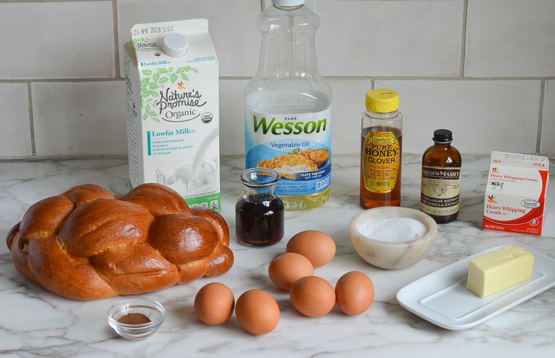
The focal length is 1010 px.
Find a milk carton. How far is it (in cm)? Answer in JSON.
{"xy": [173, 109], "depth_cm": 126.9}
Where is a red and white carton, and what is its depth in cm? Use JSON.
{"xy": [515, 193], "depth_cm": 128.3}
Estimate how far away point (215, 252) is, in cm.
120.5
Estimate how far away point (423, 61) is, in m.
1.489
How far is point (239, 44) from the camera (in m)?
1.475
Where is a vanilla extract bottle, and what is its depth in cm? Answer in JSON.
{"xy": [441, 179], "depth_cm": 130.5}
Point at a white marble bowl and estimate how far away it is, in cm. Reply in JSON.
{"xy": [390, 248], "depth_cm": 119.1}
